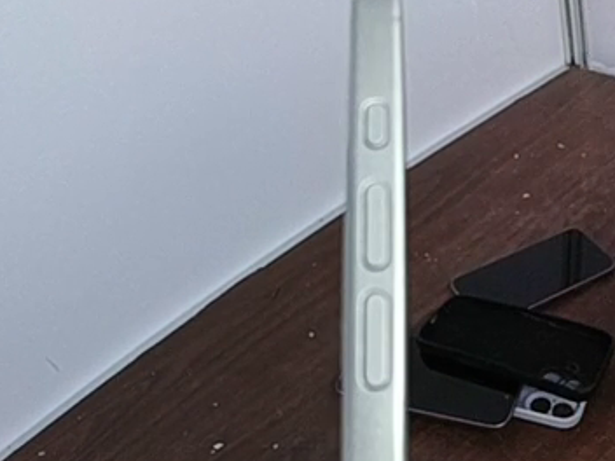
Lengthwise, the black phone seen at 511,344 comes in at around 153 millimeters.
